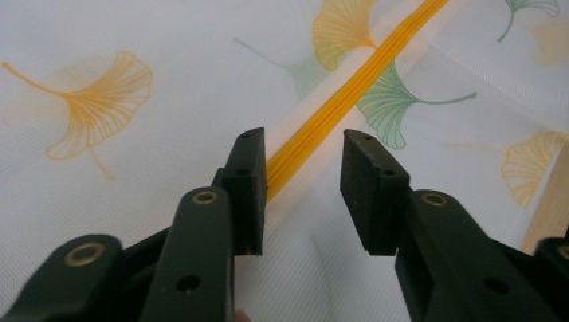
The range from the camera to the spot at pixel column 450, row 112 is 0.163 metres.
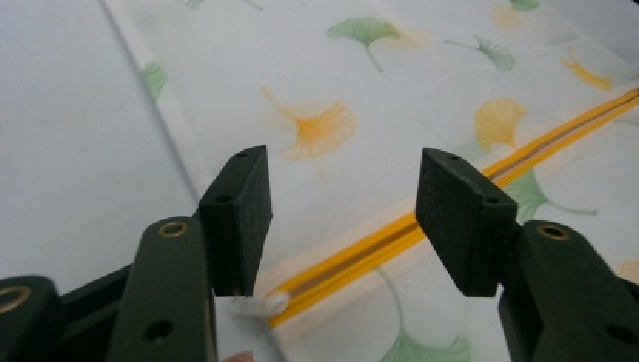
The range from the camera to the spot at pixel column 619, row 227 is 0.202 metres.
